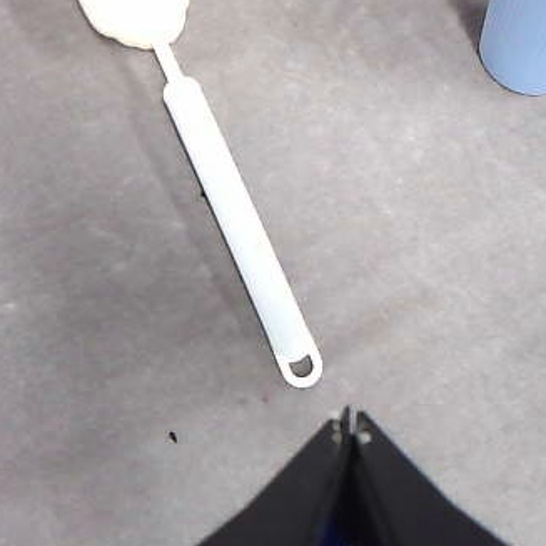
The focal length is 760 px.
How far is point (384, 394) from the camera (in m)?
0.355
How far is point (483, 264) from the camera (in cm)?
38.8
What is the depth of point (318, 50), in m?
0.425
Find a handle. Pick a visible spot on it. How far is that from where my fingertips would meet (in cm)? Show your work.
Where the fingertips would meet: at (349, 438), depth ≈ 13.3 cm
Handle: at (291, 341), depth ≈ 35.1 cm
Ahead = object depth - fingertip depth = 35.1 - 13.3 = 21.8 cm
Right of the fingertips ≈ -2.7 cm
Down from the fingertips ≈ -0.1 cm
Distance = √(ahead² + right² + down²) = √(21.8² + (-2.7)² + (-0.1)²) = 22.0 cm
